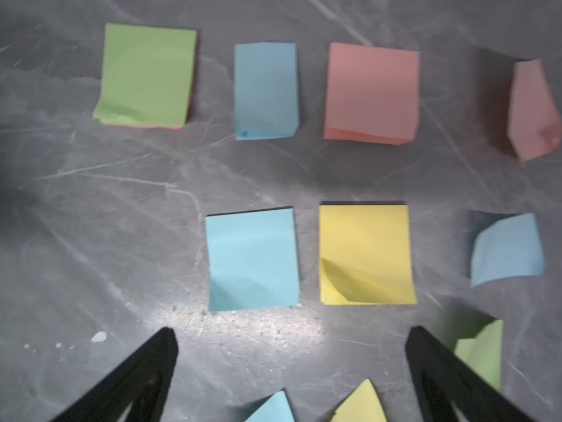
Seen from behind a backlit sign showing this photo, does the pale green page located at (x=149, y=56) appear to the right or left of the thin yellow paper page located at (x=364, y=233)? Right
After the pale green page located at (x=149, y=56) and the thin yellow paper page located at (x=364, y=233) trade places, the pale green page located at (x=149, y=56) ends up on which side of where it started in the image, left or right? Right
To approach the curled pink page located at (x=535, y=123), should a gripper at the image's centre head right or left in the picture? Right
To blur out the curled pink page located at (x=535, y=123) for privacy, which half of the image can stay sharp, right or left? Left
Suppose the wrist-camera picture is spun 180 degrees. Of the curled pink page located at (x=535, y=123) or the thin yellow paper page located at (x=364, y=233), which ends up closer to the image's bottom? The curled pink page
